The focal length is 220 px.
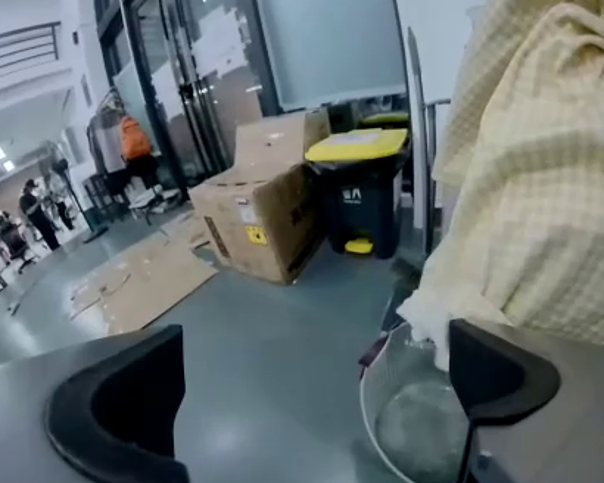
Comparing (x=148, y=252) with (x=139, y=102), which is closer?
(x=148, y=252)

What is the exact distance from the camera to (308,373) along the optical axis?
686mm

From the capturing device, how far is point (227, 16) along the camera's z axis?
1.154m

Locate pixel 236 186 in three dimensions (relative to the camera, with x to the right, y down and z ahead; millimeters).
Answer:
(-279, -230, 909)

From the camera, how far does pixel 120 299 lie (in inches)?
47.42

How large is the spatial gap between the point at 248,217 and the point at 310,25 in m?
1.295

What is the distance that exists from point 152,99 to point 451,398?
3287mm

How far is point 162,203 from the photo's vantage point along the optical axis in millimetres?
2446

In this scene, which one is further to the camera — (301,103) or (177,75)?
(177,75)

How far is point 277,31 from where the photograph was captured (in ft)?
3.713

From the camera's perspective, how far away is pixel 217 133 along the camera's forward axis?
1.875m

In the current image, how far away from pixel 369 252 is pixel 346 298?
0.276 meters

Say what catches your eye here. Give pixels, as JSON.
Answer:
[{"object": "basket", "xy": [422, 424]}, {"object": "cloth", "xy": [560, 181]}]

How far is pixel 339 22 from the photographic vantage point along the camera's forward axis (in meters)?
0.958

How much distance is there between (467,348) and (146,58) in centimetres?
314.7

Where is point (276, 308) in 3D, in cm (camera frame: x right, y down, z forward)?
(-11.2, 29.0, 95.2)

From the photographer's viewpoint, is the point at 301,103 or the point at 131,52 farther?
the point at 131,52

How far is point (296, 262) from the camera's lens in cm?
107.1
